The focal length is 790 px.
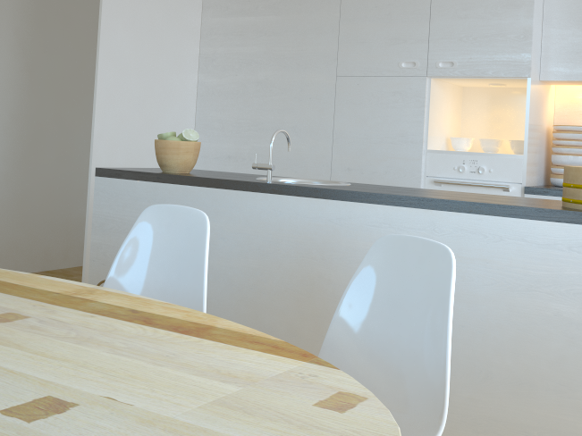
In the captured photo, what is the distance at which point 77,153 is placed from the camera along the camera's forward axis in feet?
21.0

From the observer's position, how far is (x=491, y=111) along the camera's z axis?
500cm

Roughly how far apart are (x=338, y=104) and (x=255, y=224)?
1.99m

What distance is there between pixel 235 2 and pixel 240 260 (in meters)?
2.69

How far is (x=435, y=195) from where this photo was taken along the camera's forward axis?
292cm

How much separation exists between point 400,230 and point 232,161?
106 inches

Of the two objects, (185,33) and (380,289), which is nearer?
(380,289)

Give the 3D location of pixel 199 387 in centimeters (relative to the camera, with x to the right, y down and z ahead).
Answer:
(-14, 26, 125)

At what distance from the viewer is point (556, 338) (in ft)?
8.31

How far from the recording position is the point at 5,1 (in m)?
5.62

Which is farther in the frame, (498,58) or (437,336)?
(498,58)

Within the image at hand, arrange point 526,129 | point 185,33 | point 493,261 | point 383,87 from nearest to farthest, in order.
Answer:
point 493,261
point 526,129
point 383,87
point 185,33

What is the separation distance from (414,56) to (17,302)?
3.36 m

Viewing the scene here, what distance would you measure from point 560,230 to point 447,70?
7.25ft

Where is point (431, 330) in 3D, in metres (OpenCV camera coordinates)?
(0.32, 0.25, 1.84)

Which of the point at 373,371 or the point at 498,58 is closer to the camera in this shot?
the point at 373,371

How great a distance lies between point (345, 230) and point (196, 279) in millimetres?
764

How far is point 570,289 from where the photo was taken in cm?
250

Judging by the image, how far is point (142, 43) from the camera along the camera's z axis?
4.95 m

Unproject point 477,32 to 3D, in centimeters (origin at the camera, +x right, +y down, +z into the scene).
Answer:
(106, -105, 442)

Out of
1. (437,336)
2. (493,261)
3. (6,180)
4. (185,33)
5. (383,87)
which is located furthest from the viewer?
(6,180)

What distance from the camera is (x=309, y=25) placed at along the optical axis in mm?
4981

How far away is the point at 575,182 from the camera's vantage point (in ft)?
8.53
